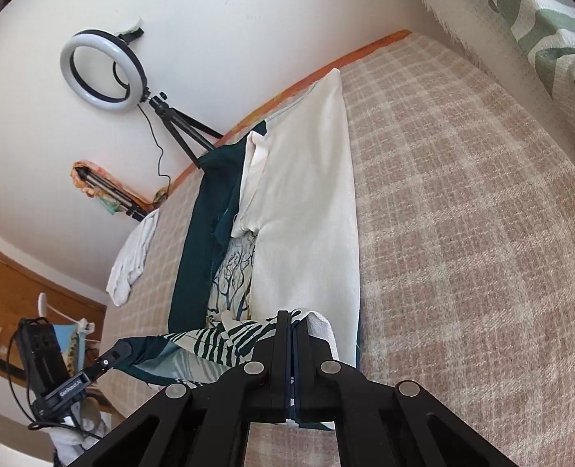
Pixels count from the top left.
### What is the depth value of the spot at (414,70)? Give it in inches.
Close to 9.5 in.

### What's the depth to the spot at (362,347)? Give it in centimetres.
I'd estimate 14.3 cm.

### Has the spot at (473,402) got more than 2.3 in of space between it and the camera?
yes

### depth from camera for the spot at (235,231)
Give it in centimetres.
Its depth is about 28.8 cm.

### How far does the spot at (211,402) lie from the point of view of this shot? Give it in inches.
It's about 2.4 in away.

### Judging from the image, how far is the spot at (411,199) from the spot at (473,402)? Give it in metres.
Close to 0.146 m.

